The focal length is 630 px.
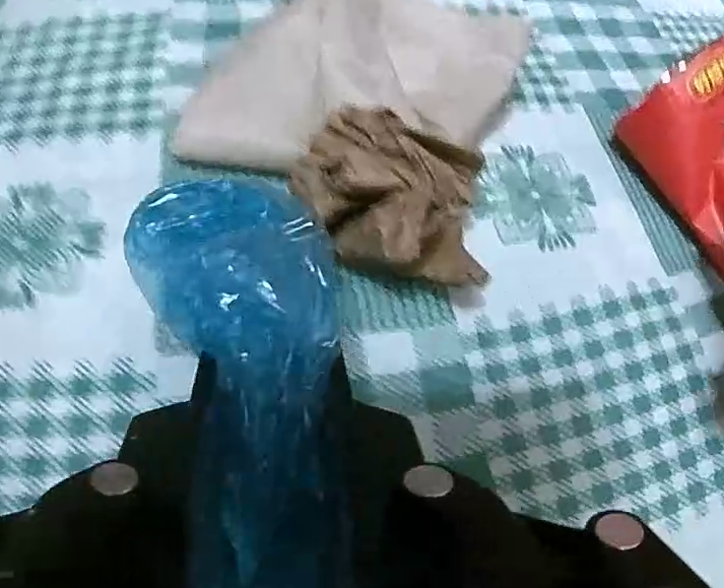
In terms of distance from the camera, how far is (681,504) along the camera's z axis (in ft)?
0.491

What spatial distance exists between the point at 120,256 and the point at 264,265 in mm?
58

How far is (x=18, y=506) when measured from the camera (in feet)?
0.402

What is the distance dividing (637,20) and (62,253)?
28.4cm

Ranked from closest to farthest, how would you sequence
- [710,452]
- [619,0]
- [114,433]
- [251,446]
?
[251,446] < [114,433] < [710,452] < [619,0]

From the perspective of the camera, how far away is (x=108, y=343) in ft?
0.485

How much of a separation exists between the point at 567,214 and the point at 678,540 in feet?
0.351

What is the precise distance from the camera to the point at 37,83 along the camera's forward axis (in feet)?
0.620

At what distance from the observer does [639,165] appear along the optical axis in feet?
0.708

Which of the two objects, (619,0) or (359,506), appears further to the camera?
(619,0)

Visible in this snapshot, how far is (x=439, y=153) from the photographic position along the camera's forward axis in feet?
0.545

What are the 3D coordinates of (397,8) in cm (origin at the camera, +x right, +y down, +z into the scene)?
(1.4, -9.4, 19.5)

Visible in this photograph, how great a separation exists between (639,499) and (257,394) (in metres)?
0.106

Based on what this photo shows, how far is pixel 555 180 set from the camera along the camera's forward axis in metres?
0.203

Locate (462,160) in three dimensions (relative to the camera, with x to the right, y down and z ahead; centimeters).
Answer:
(2.8, -3.6, 16.8)

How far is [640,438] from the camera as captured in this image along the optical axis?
158mm

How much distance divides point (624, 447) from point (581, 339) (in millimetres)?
34

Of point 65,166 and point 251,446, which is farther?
point 65,166

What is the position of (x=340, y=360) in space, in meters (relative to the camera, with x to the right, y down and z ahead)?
(-0.004, 0.013, 0.122)

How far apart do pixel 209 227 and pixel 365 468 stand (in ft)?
0.213

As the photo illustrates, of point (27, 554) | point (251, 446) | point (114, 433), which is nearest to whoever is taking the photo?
point (27, 554)

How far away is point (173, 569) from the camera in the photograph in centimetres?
7.3

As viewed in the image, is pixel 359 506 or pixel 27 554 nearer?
pixel 27 554
